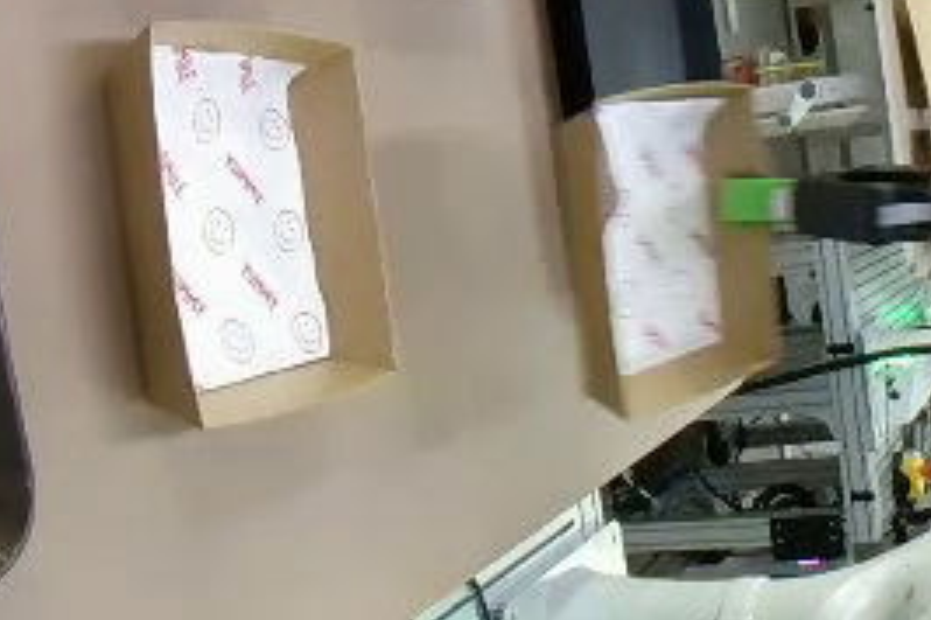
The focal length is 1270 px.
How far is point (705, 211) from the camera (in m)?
0.605
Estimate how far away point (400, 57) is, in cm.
61.3
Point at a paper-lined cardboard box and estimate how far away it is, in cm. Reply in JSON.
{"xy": [337, 225], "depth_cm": 53.1}
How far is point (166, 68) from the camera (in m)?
0.452
